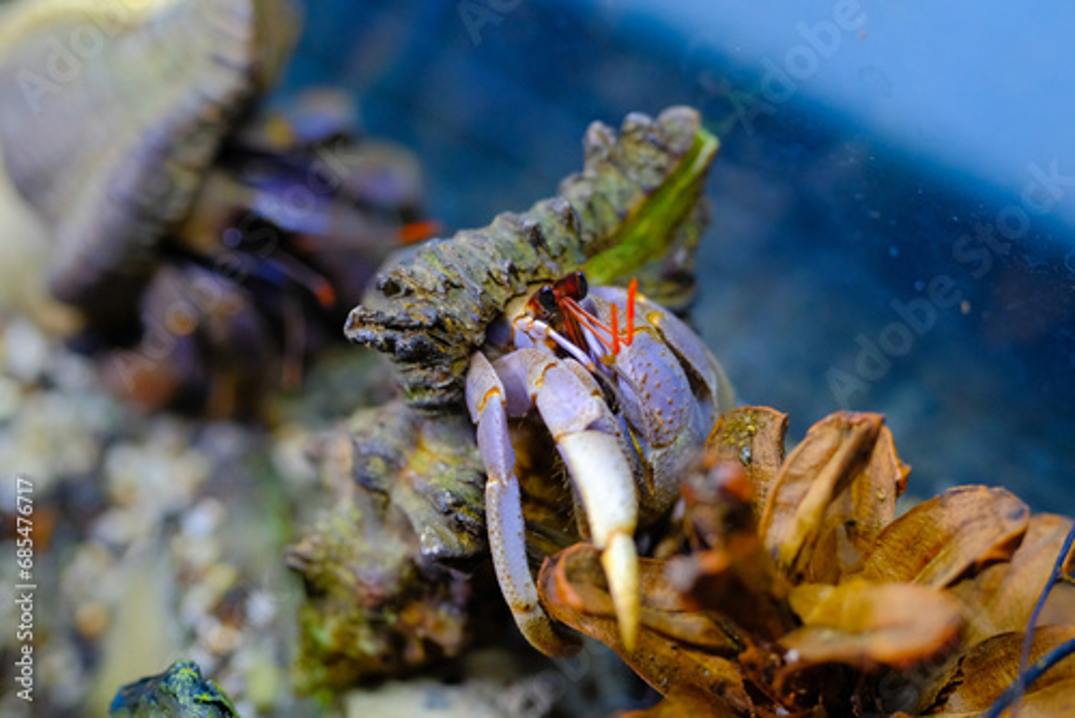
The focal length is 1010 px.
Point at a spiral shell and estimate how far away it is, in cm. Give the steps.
Location: (538, 250)
Endpoints: (379, 349), (714, 138)
Size in the image = sqrt((714 - 379)^2 + (349 - 138)^2) = 396 px
Physical size ≈ 5.1 cm
Depth = focal length * physical size / size in the image = 1010 * 5.1 / 396 = 13.0 cm
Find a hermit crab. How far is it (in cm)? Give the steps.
Location: (549, 375)
Endpoints: (411, 667), (669, 108)
Size in the image = sqrt((669 - 411)^2 + (667 - 108)^2) = 616 px
Physical size ≈ 7.7 cm
Depth = focal length * physical size / size in the image = 1010 * 7.7 / 616 = 12.6 cm
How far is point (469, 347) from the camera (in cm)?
12.5
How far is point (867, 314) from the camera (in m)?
0.154
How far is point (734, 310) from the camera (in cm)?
17.6
